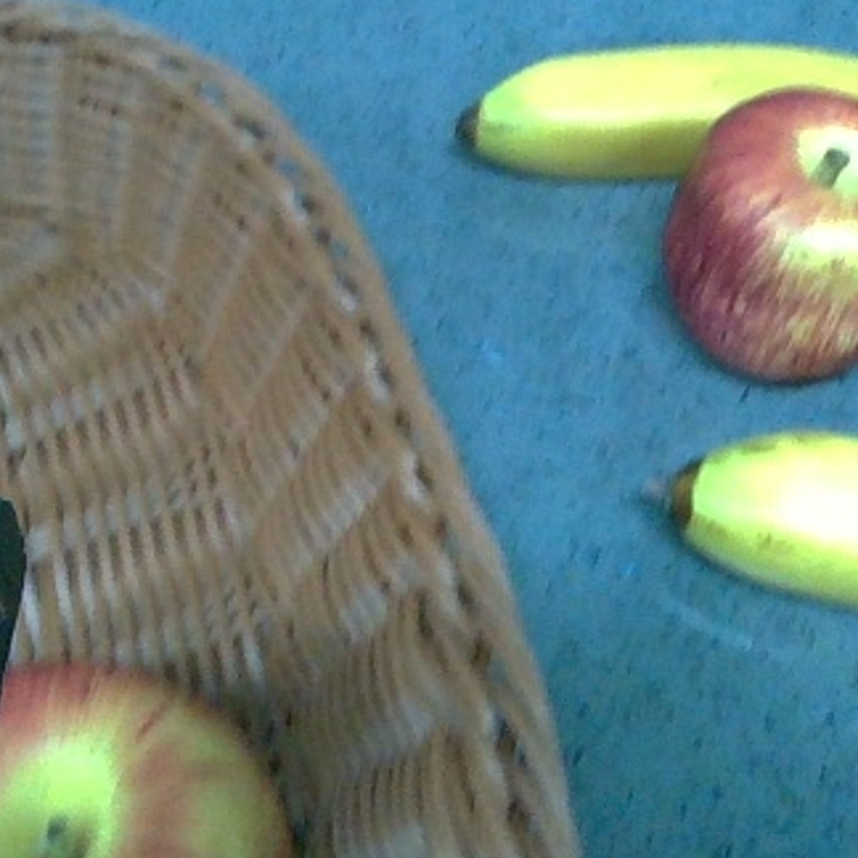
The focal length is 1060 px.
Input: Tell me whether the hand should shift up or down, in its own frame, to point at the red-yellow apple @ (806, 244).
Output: The gripper should go down.
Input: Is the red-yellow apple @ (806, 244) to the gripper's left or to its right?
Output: I'm going with right.
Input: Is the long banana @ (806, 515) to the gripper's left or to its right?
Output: I'm going with right.
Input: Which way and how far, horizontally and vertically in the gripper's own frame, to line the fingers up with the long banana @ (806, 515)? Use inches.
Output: The in-plane displacement from the gripper axis to the long banana @ (806, 515) amounts to 3.6 in to the right and 3.5 in down.
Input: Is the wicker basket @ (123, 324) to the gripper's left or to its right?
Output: I'm going with left.
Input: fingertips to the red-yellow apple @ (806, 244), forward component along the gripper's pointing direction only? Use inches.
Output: Estimated 5.5 in.
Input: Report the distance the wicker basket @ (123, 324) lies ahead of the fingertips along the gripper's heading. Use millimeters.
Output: About 162 mm, forward only.
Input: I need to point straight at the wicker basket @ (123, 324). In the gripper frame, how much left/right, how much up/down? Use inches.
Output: It's 2.8 in to the left and 3.1 in down in the gripper's frame.
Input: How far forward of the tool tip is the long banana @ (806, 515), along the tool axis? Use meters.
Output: 0.099 m ahead.
